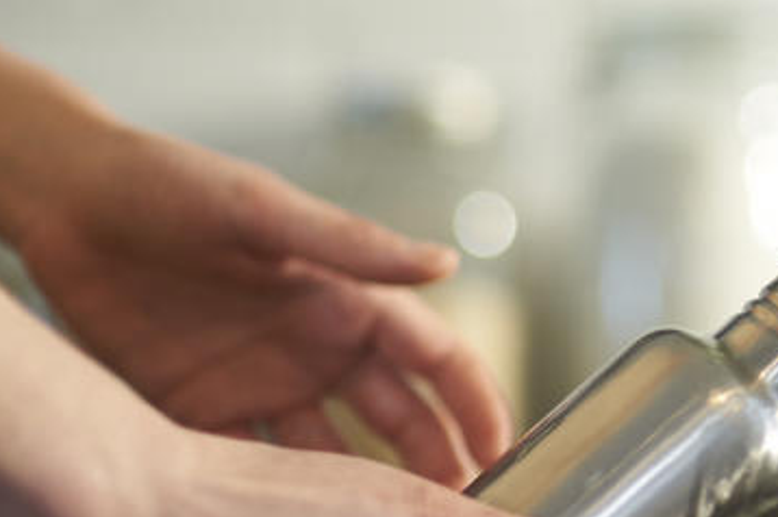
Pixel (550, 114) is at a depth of 5.2 feet.
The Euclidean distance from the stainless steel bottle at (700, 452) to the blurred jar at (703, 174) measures 1.9 feet.
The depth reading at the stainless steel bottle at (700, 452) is 3.1 feet.
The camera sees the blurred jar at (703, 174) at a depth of 5.0 feet.
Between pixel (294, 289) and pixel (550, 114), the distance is 1.3 feet.
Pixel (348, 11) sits 5.2 feet from the camera.
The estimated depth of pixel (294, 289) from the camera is 3.9 feet.
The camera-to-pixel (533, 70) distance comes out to 5.2 feet.
